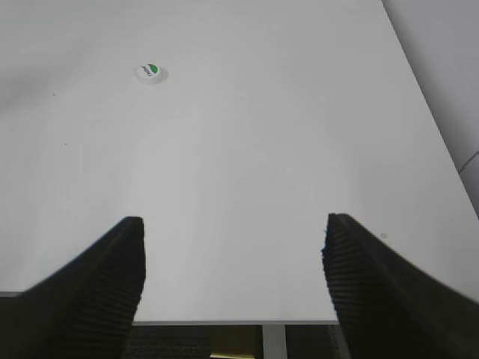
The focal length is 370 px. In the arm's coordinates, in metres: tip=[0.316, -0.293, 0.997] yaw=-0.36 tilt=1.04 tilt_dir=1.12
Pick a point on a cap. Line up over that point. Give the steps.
Cap: pixel (150, 72)
Spot straight below the gripper: (192, 354)
Error right in the image: about -0.073 m
Error up in the image: about 0.331 m
Image right, in the arm's axes = (cos(yaw), sin(yaw)) = (cos(-0.36), sin(-0.36)) = (0.936, -0.352)
Image up, in the arm's axes = (-sin(yaw), cos(yaw)) = (0.352, 0.936)
Move = error right * image right + error up * image up = -0.073 * (0.936, -0.352) + 0.331 * (0.352, 0.936) = (0.048, 0.336) m
Goal = tip + move = (0.316, -0.293) + (0.048, 0.336) = (0.364, 0.043) m
Distance to move = sqrt(0.048^2 + 0.336^2) = 0.339 m
Lined up already (within 0.02 m)? 0.339 >= 0.02, so no
